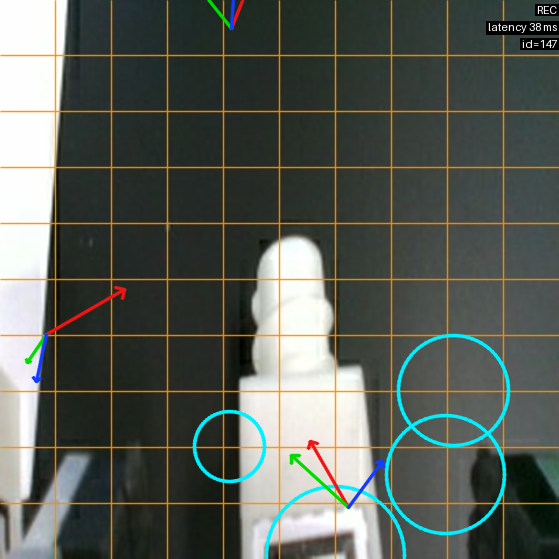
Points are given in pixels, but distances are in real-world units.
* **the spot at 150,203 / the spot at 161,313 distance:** 2.6 cm
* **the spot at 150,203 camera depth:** 14.5 cm
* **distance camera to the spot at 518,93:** 17.0 cm
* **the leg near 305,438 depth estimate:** 9.2 cm
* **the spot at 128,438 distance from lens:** 12.1 cm
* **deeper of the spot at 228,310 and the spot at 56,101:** the spot at 56,101
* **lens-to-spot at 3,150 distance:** 14.9 cm
